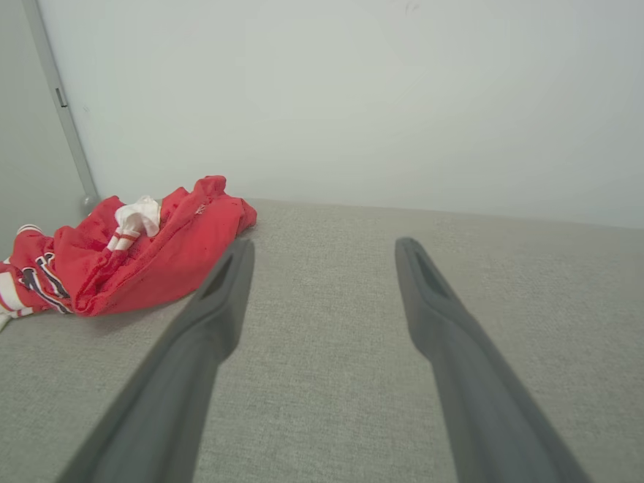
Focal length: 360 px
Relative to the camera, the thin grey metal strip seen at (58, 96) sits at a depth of 69.8cm.
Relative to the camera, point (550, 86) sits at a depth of 53.7cm.
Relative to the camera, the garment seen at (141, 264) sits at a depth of 28.1cm.
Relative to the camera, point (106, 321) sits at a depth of 29.9cm.
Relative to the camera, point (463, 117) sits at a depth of 58.5cm.
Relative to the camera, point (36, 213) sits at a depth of 70.1cm.
